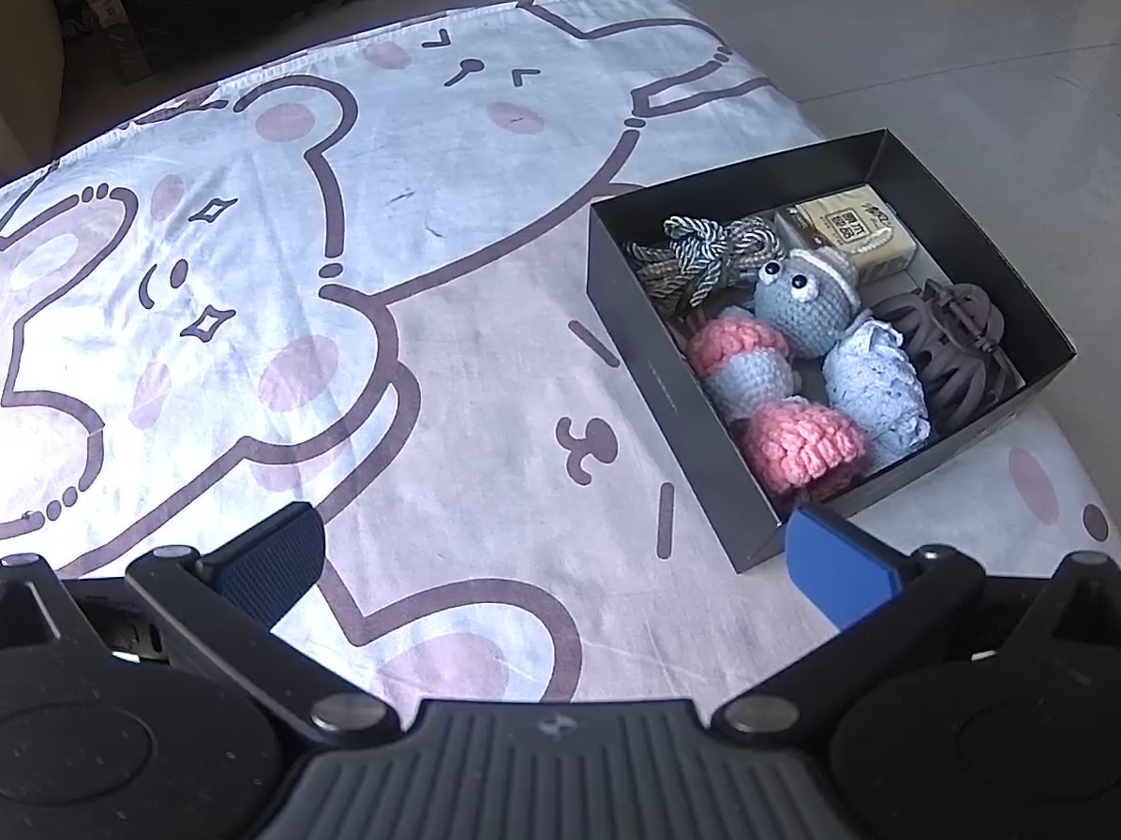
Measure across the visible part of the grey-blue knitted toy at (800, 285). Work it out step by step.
Real size ≈ 4.9 cm
Opposite edges: (775, 260), (845, 331)
Size in pixels = √((845 - 775)² + (331 - 260)²) = 100 px
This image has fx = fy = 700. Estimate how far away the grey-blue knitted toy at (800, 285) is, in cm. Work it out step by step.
Distance from the camera = focal length · real size / size in pixels = 700 · 4.9 / 100 = 34.3 cm
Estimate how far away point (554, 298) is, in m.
0.381
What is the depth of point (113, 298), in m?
0.394
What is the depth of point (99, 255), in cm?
41.8
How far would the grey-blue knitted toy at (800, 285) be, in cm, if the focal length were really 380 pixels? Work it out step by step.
Distance from the camera = focal length · real size / size in pixels = 380 · 4.9 / 100 = 18.6 cm
